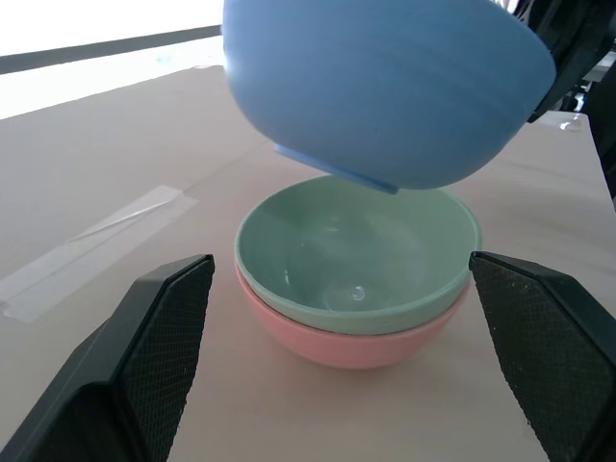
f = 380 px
**Question:** What's the distance to the point at (145,281) from the camera position? (in centimetres) A rough figure will do.
**Answer:** 8cm from the camera.

**Question:** What's the distance to the green bowl at (361,254) from the camera position? (in centimetres) A rough figure will do.
**Answer:** 26cm from the camera.

**Question:** What's the distance to the pink bowl at (357,343) from the camera position? (in centimetres) A rough figure will do.
**Answer:** 17cm from the camera.

